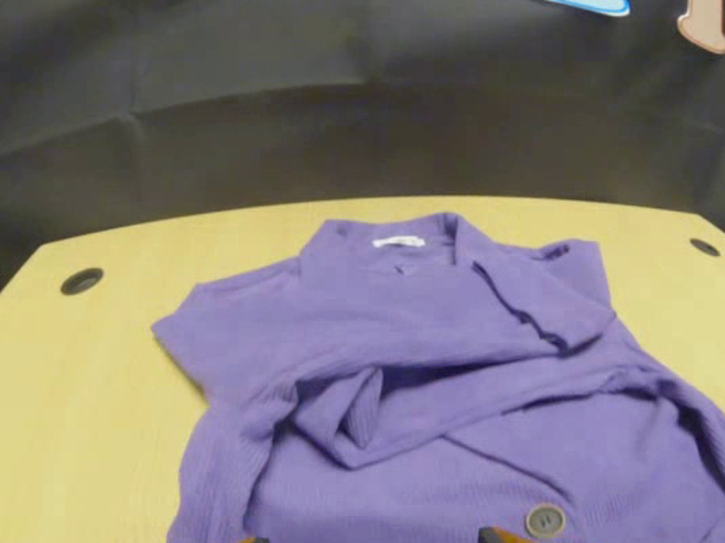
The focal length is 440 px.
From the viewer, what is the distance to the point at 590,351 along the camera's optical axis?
0.280 meters

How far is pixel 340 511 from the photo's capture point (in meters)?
0.188

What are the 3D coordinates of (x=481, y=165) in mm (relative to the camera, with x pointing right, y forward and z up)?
(164, 582, 175)

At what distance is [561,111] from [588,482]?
53.6 centimetres

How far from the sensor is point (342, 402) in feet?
0.755

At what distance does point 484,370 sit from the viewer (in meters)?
0.265

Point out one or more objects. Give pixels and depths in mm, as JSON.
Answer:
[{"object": "purple garment", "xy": [437, 433], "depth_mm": 229}]

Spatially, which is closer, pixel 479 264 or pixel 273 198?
pixel 479 264

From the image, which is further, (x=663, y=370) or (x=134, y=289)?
(x=134, y=289)

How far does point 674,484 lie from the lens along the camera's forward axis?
0.187 metres

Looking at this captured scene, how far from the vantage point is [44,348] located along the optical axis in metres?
0.327

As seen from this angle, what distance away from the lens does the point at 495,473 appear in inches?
8.12

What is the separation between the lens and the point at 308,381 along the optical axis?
9.27 inches

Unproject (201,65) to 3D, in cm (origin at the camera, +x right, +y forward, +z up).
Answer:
(-20.0, 47.6, 31.5)

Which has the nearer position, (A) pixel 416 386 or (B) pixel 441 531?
(B) pixel 441 531

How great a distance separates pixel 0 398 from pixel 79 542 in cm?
19.3

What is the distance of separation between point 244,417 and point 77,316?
0.907 feet

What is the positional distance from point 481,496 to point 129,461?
0.219 m
